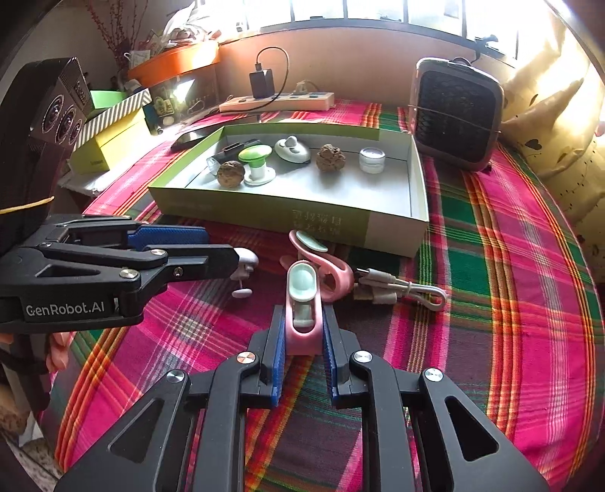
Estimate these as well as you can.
How broad is the pink clip @ column 303, row 299 in cm? Round it. Answer in JSON. -> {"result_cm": 2}
the box @ column 381, row 212 vs the small heater @ column 454, row 101, which is further away
Answer in JSON. -> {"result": "small heater"}
Roughly how long would you say the pink clip @ column 303, row 299 is in cm? Round it. Answer in JSON. -> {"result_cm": 5}
i need the depth for the pink clip @ column 303, row 299
Answer in cm. Round it. Answer in JSON. -> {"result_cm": 11}
How far does the box @ column 381, row 212 sit from the pink clip @ column 303, row 299 in cm? Round it. Answer in JSON. -> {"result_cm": 7}
